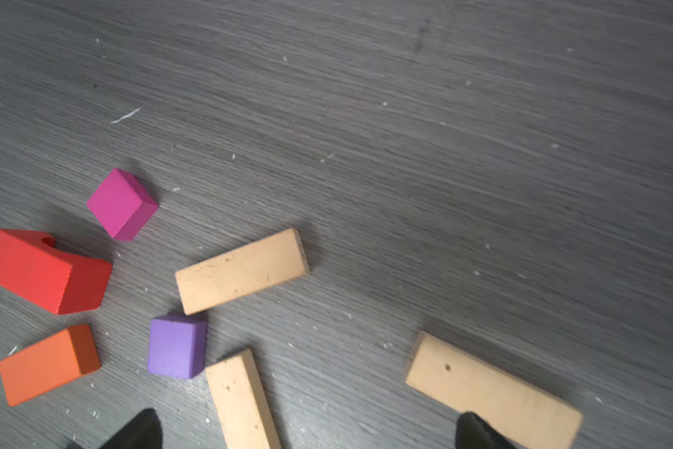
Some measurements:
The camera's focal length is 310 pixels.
Relative to the purple cube @ (179, 333), is a leftward gripper move in the camera view a move away from or toward it?

toward

Which direction in the camera image, right or left, would you advise sending the gripper so it ends up farther from the purple cube @ (179, 333)?

right

